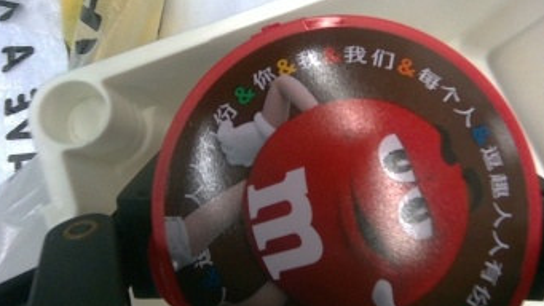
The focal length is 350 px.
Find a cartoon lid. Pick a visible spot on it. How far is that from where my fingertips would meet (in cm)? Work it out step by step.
Where the fingertips would meet: at (320, 153), depth ≈ 11.2 cm
Cartoon lid: at (348, 214), depth ≈ 5.2 cm
Forward = object depth − fingertip depth = 5.2 − 11.2 = -6.0 cm
Right of the fingertips ≈ 0.0 cm
Down from the fingertips ≈ 0.6 cm
Total distance = √(forward² + right² + down²) = √((-6.0)² + 0.0² + 0.6²) = 6.0 cm
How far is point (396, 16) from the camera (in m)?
0.119
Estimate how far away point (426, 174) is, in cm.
5.3
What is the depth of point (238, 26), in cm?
8.8
